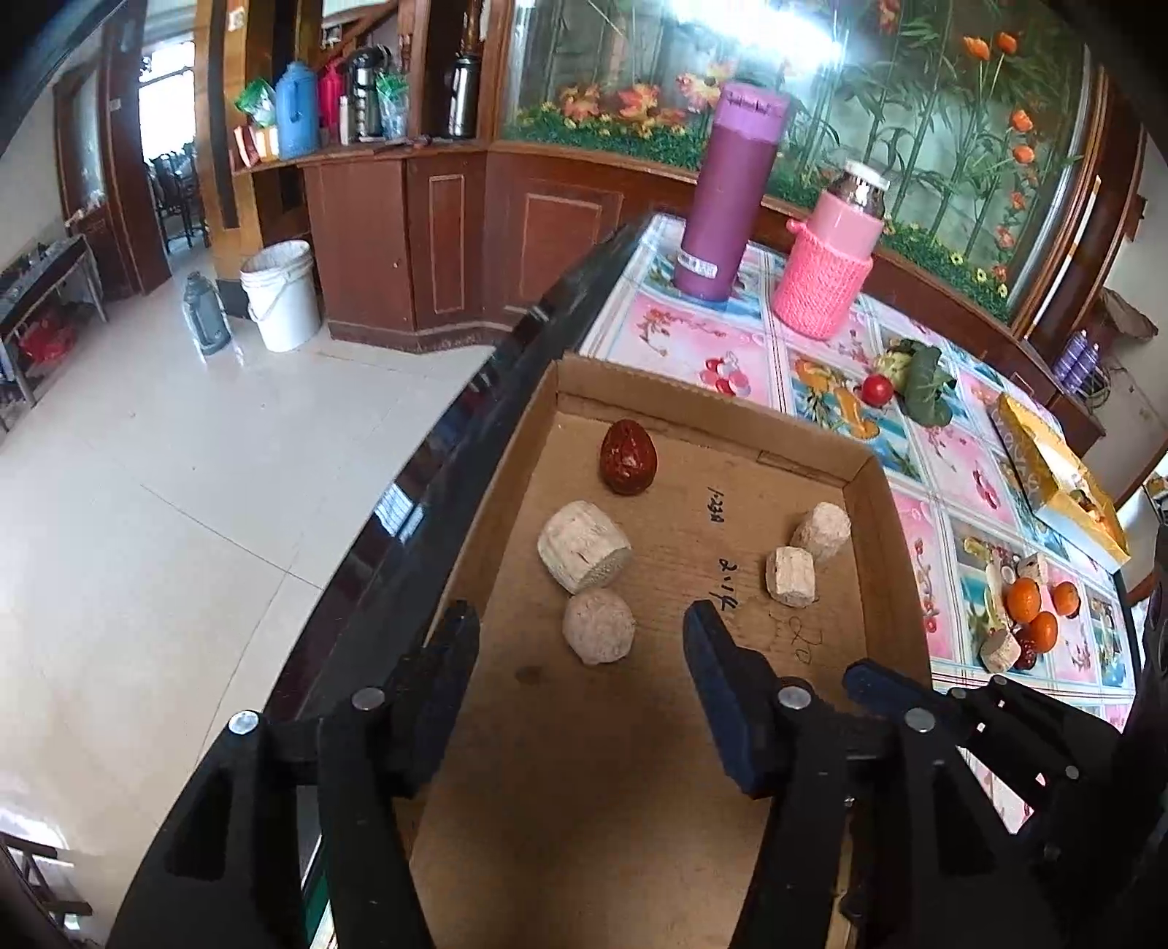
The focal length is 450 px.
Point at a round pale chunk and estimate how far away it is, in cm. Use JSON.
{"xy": [598, 625], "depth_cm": 16.2}
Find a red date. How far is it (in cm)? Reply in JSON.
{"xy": [628, 457], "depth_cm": 21.8}
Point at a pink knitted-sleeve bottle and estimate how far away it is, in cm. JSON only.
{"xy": [832, 255], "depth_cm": 31.9}
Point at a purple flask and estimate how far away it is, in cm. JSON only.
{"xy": [723, 198], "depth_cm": 32.3}
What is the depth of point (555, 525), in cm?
18.1
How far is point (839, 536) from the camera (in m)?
0.197
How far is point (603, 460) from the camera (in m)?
0.223
